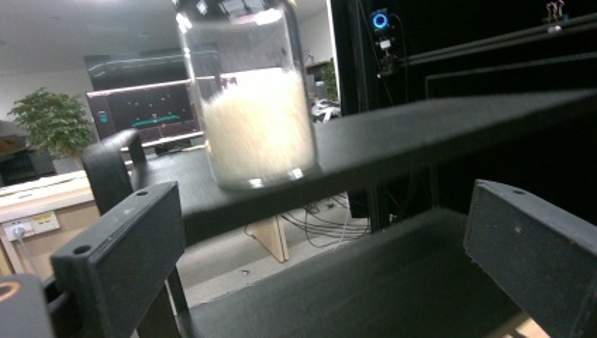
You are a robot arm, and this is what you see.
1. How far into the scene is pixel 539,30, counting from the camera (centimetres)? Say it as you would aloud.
eighty-two centimetres
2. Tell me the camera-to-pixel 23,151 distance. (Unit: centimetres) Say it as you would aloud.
four hundred six centimetres
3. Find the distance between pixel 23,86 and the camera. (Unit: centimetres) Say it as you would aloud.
four hundred eleven centimetres
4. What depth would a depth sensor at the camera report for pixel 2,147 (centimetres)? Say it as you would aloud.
four hundred three centimetres
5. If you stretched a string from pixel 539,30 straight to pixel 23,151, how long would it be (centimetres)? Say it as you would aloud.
five hundred forty-two centimetres
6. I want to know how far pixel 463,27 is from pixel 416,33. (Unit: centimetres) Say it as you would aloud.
nineteen centimetres
